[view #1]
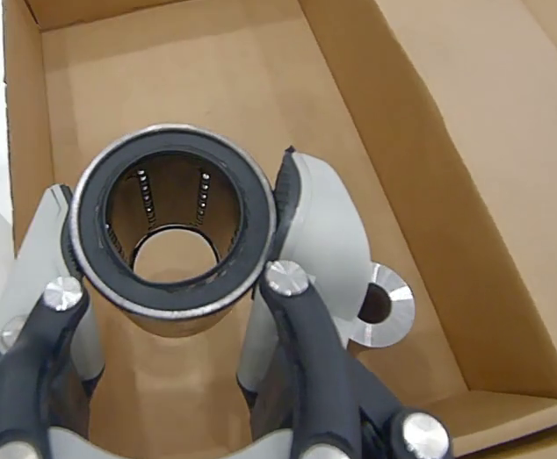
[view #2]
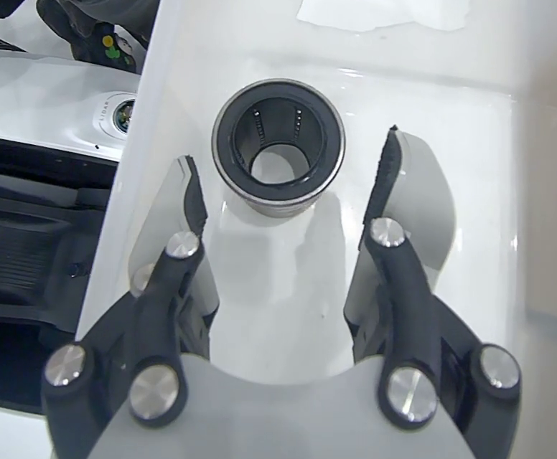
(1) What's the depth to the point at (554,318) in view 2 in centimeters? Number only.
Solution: 16.4
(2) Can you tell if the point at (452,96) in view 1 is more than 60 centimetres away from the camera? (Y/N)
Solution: N
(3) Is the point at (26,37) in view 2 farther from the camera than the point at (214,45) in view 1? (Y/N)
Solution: Y
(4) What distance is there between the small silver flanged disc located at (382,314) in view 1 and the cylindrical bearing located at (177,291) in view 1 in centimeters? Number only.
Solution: 12.9
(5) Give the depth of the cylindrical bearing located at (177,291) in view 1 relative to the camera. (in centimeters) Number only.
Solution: 10.0
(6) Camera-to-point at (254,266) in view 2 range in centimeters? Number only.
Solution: 19.8
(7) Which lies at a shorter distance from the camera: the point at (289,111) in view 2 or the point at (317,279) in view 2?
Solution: point at (289,111) in view 2
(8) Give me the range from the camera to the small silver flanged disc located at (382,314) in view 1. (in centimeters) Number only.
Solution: 20.6
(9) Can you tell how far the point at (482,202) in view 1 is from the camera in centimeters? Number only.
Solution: 20.8
